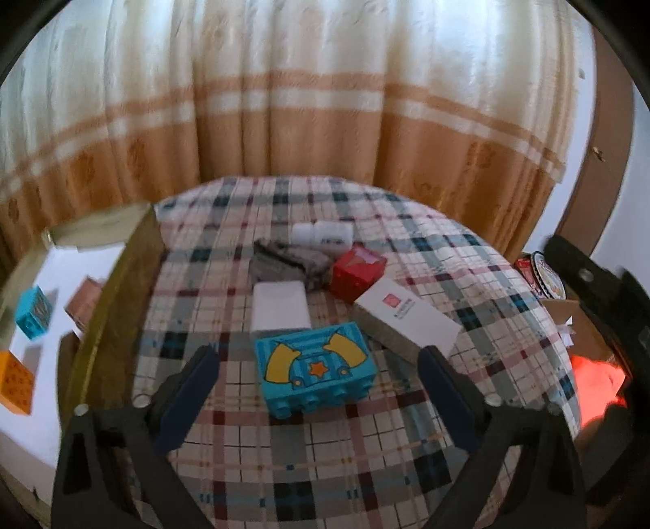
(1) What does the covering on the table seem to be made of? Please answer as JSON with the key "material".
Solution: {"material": "fabric"}
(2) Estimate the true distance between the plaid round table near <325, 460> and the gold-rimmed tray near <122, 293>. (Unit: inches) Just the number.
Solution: 6.8
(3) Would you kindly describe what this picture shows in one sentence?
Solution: A robot's gripper is held over a table with a plaid cloth, on which sit several small boxes and other items, with a curtain behind it.
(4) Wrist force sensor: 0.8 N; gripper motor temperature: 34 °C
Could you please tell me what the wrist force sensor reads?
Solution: It reads 0.8 N
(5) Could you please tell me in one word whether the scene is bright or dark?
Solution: Bright
